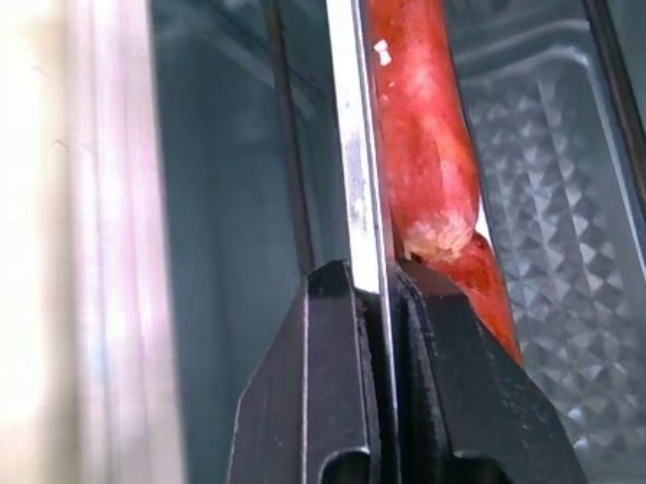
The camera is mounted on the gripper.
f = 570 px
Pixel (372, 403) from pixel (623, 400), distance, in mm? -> 263 mm
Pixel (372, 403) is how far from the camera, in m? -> 0.063 m
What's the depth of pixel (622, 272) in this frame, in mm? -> 276 mm
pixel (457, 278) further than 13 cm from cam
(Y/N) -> N
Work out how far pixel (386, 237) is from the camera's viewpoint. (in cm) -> 8.7 cm
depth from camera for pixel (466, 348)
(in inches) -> 2.7 in
